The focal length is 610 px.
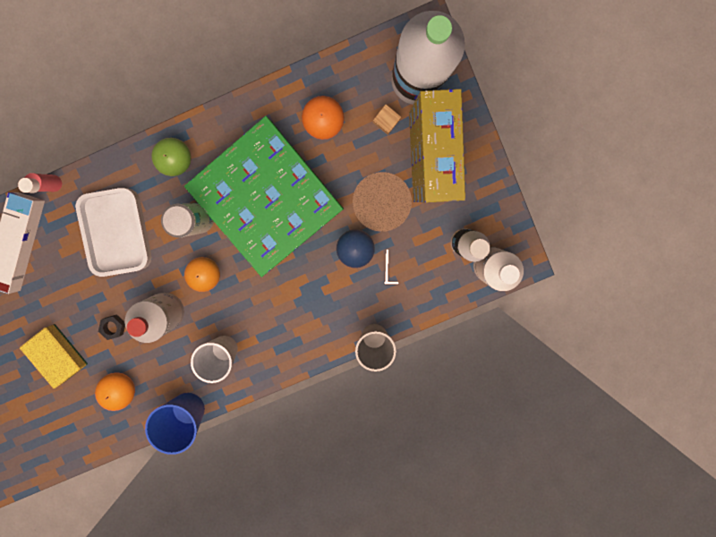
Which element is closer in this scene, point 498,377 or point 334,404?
point 498,377

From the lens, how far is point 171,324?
103.1 centimetres

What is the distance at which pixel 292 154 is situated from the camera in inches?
39.72

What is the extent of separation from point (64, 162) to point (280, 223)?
128.7 centimetres

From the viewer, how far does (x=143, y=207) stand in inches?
42.55

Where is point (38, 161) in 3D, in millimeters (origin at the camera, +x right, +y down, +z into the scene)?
(-1034, -347, 1977)

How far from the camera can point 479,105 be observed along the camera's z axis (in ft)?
3.47

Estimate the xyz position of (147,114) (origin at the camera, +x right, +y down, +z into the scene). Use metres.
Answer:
(-0.676, -0.495, 1.958)

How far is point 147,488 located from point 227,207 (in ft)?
3.54

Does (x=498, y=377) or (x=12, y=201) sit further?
(x=498, y=377)

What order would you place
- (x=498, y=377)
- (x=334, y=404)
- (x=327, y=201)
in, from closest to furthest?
1. (x=327, y=201)
2. (x=498, y=377)
3. (x=334, y=404)

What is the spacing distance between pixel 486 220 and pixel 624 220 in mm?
1111

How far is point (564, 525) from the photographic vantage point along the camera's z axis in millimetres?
813

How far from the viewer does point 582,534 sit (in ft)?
2.56

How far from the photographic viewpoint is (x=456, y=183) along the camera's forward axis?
0.86 metres

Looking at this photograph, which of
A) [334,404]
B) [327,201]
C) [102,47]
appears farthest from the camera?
[102,47]

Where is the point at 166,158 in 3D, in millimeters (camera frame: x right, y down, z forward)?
(-318, -182, 1012)

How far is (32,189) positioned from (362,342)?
603 mm

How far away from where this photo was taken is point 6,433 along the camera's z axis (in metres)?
1.13

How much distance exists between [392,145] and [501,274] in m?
0.30

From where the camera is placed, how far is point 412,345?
2013mm

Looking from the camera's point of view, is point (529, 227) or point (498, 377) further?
point (498, 377)

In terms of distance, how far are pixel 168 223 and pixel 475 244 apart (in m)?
0.48
